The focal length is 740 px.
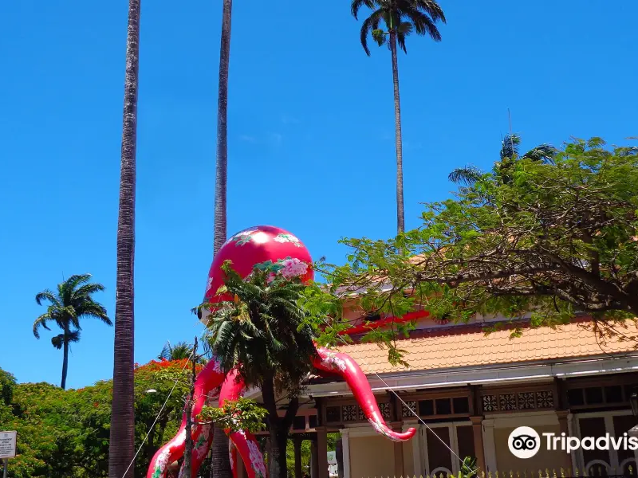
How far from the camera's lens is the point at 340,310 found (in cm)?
1261

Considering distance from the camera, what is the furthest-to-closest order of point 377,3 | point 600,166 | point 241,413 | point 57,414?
point 377,3
point 57,414
point 241,413
point 600,166

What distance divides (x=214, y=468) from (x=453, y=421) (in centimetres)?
653

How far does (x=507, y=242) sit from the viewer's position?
11090 millimetres

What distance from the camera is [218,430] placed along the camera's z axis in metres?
19.5

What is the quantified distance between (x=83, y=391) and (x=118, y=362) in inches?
654

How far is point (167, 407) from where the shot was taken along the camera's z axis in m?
29.3

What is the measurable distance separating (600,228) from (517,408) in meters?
5.93

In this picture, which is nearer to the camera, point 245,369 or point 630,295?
point 630,295

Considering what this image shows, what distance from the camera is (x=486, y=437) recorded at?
1695 cm

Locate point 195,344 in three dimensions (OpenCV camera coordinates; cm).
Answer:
(-233, 200, 1407)

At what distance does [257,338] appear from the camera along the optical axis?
15.5 meters

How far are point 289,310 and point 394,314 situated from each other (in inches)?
149

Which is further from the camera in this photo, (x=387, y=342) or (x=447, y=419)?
(x=447, y=419)

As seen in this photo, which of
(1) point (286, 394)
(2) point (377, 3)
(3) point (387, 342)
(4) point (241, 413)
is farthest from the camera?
(2) point (377, 3)

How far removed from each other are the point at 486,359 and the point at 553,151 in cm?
1941

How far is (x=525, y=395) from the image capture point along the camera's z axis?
50.6 feet

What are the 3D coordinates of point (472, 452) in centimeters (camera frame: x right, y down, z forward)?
(363, 505, 1753)

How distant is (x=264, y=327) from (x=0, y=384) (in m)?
17.3

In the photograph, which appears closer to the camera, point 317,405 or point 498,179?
point 498,179

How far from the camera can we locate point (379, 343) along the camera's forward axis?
1321 centimetres

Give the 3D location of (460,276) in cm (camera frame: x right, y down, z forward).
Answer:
(216, 58, 1132)

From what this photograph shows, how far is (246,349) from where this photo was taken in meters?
15.3
